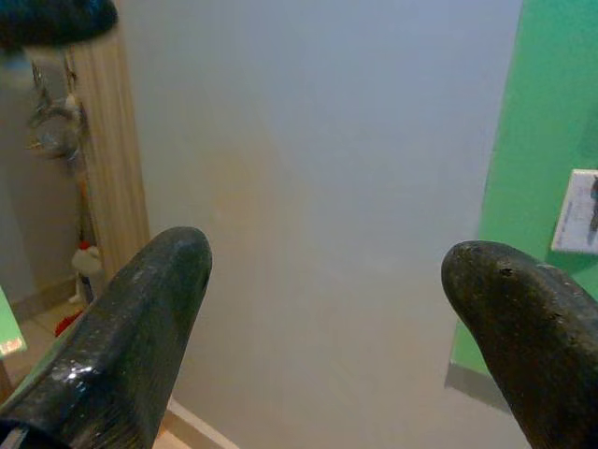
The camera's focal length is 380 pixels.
| measured depth of the point at column 168, row 339 | 7.3 cm |
| camera depth of the point at column 135, row 430 | 6.4 cm |
| line length the point at column 480, row 138 to the point at column 168, row 339 | 40.7 cm |
| range delta the point at column 222, row 425 minus the point at column 337, row 249 | 32.1 cm |
